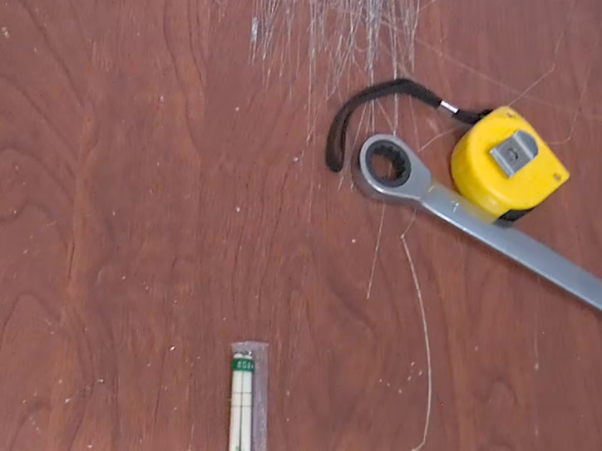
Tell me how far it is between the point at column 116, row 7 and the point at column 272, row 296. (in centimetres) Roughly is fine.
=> The distance is about 18 centimetres.
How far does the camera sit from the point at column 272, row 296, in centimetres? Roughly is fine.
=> Looks like 30 centimetres.
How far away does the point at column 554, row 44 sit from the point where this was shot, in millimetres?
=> It's roughly 457 millimetres from the lens.
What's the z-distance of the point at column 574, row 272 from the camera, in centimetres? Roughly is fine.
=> The point at column 574, row 272 sits about 37 centimetres away.
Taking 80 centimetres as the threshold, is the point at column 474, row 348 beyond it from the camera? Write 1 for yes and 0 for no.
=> 0
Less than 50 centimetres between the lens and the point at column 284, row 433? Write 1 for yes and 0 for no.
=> 1
